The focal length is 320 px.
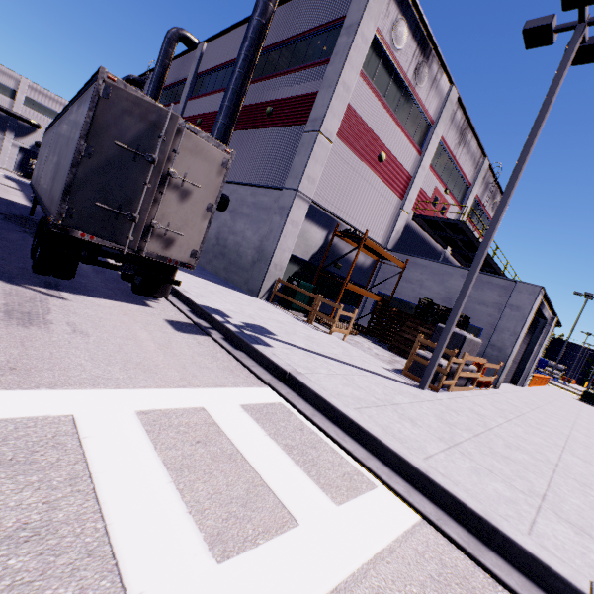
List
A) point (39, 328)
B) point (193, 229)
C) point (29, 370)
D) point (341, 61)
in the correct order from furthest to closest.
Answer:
point (341, 61) > point (193, 229) > point (39, 328) > point (29, 370)

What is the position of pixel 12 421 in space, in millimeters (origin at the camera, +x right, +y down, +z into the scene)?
(-2394, 1053, 2657)

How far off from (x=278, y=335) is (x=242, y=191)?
35.5 feet

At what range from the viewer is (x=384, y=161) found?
16879 mm

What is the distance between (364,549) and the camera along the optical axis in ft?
8.85

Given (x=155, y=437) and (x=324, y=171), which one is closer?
(x=155, y=437)

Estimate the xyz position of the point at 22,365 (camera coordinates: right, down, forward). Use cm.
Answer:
(-300, 75, 347)

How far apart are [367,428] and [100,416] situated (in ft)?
11.0

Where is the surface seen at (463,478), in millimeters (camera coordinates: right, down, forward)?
(2210, 2423, 4125)

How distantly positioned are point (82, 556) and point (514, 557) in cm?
388

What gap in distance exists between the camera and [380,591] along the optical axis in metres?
2.35

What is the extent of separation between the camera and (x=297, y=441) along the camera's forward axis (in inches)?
158

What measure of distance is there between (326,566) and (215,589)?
2.95 ft

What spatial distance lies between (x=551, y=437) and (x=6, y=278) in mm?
13410

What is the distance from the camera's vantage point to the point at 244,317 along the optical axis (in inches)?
351

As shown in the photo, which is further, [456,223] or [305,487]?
[456,223]

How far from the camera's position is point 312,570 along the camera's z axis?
91.2 inches

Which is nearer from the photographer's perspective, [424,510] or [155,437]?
[155,437]

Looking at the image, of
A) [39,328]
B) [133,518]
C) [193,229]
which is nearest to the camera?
[133,518]

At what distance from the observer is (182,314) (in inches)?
308

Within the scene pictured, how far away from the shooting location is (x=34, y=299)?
5323 mm

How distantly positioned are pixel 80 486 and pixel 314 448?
2565 mm

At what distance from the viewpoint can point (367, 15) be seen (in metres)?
13.0
